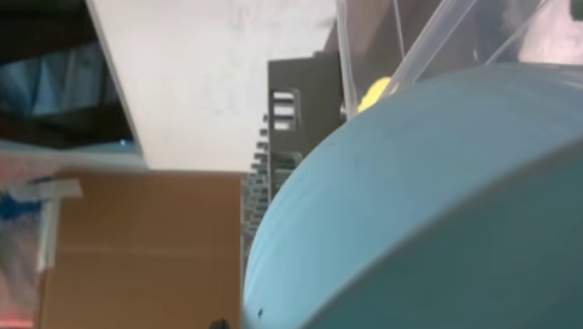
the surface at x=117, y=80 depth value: 32.8 in.
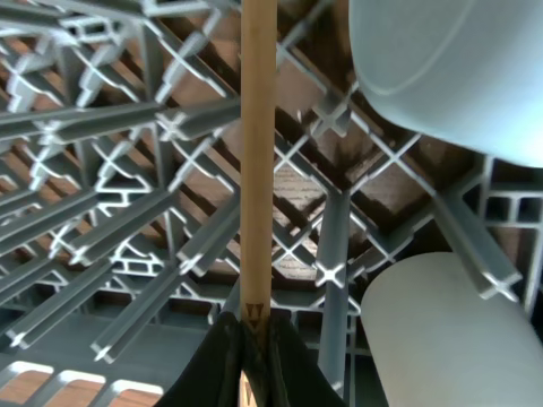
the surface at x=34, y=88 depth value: 8.3 in.
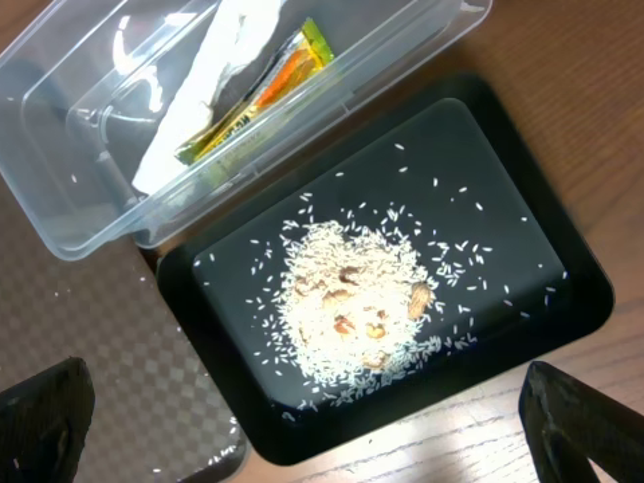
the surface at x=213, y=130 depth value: 12.3 in.
